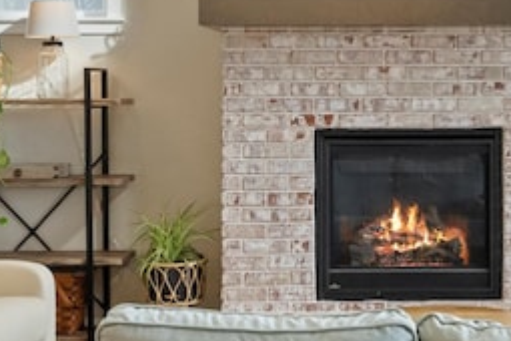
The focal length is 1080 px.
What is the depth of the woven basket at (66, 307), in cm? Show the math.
Edges: (69, 271), (69, 335)
True size ≈ 32.4 cm
Size in the image = 335 - 271 = 64 px
Distance from the camera = focal length × true size / size in the image = 1080 × 32.4 / 64 = 546.8 cm
